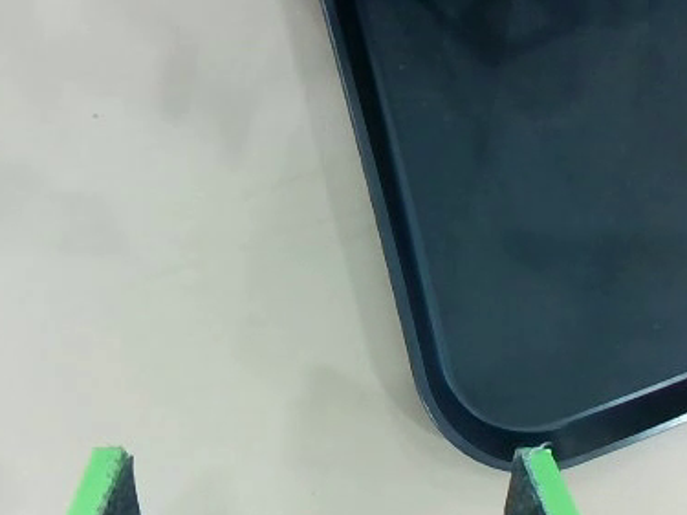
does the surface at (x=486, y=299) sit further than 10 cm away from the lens Yes
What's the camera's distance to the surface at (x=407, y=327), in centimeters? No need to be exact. Approx. 25 cm
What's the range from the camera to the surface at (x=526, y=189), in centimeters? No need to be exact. Approx. 26 cm
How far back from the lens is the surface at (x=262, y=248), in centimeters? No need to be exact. Approx. 25 cm
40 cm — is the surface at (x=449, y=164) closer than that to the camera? Yes
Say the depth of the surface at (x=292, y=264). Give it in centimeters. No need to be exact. Approx. 25 cm
